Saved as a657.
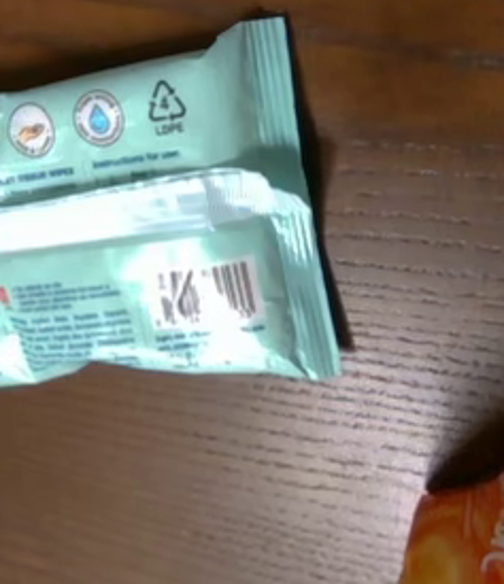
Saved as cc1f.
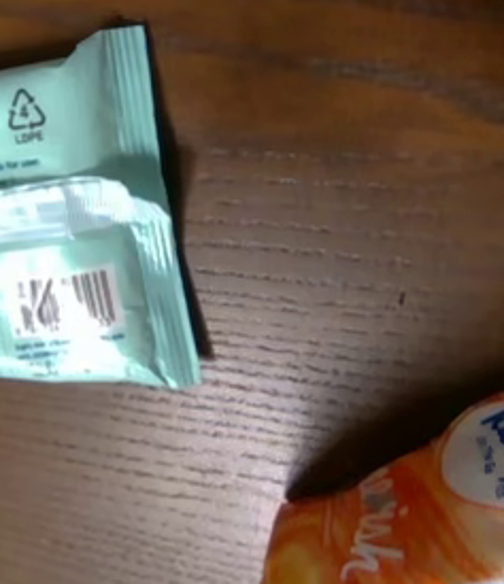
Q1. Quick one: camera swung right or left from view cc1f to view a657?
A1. left

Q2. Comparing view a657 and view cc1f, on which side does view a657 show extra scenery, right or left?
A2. left

